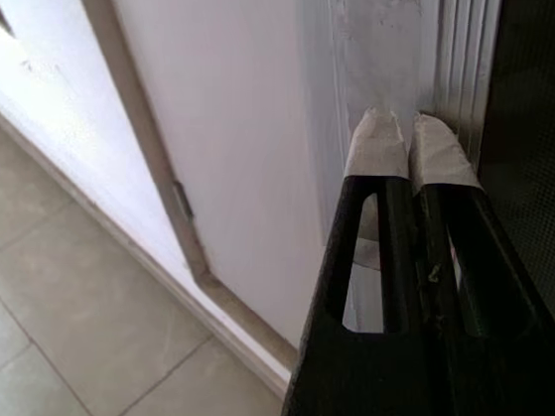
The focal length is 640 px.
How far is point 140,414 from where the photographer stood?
140.7cm

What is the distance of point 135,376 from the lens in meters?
1.46

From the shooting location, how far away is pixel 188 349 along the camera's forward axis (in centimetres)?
147.1

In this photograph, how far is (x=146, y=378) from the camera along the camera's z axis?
1449 mm

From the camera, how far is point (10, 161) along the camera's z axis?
1.89 meters

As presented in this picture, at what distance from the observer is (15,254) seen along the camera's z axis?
1.71 meters

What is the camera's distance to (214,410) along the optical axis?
1.38 meters

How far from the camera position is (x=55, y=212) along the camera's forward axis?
176.3cm

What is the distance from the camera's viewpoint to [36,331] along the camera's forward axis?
5.146ft
